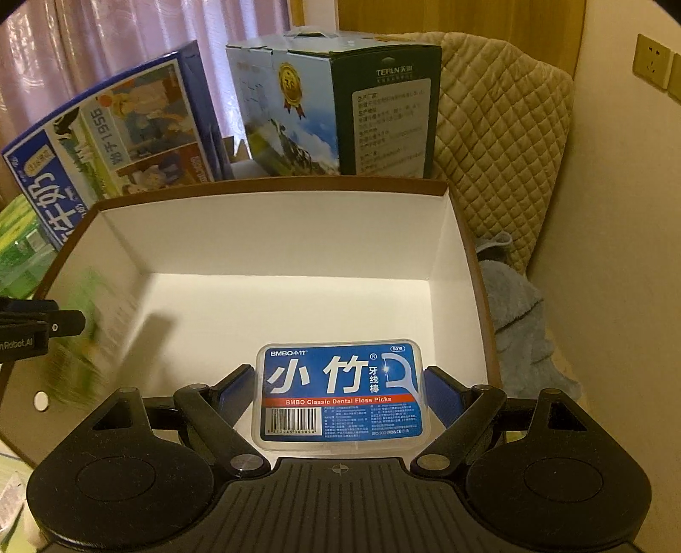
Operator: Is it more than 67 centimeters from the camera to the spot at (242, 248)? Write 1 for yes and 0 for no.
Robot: 0
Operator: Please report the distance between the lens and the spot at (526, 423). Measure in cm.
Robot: 7.8
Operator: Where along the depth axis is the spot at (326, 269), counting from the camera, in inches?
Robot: 12.1
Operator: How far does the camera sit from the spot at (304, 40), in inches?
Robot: 9.6
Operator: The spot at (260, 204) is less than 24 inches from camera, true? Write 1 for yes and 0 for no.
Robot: 1
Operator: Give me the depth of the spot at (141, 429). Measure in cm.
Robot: 6.1
